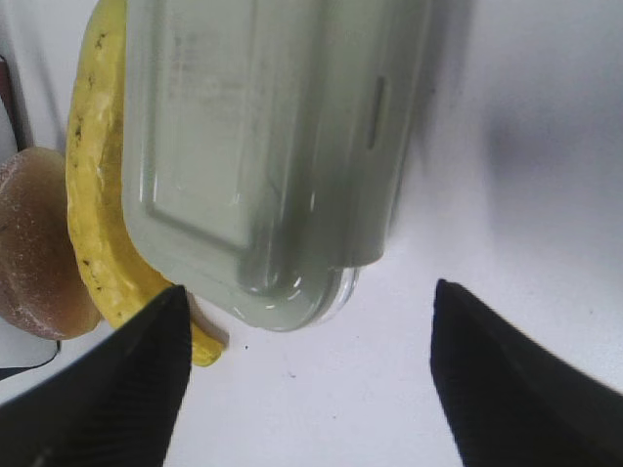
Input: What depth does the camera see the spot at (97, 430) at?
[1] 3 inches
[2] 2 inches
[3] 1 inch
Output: 1
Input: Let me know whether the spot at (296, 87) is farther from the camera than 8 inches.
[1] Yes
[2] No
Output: 2
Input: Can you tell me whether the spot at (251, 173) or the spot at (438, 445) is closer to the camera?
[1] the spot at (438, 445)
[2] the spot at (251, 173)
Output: 2
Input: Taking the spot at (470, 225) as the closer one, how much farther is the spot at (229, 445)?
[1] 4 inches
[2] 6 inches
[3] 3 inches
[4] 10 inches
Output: 1
